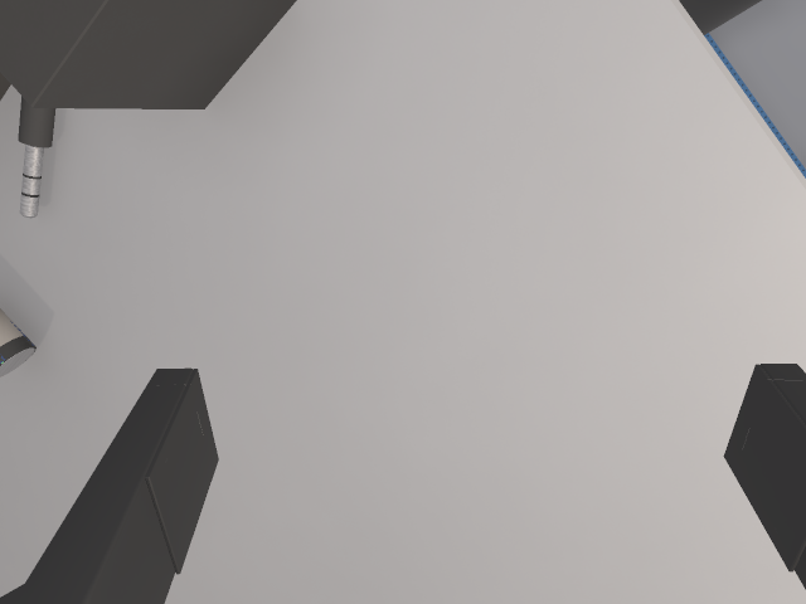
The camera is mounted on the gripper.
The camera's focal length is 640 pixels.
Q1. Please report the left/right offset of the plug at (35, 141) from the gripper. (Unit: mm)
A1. left: 152 mm

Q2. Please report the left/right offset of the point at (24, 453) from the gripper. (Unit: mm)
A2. left: 191 mm

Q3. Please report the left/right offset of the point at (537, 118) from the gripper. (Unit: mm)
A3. right: 31 mm

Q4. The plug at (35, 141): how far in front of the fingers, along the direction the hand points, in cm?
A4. 15.6 cm

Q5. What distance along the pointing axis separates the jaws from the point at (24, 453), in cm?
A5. 13.7 cm

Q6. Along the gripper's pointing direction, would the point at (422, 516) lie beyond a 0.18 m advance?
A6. no

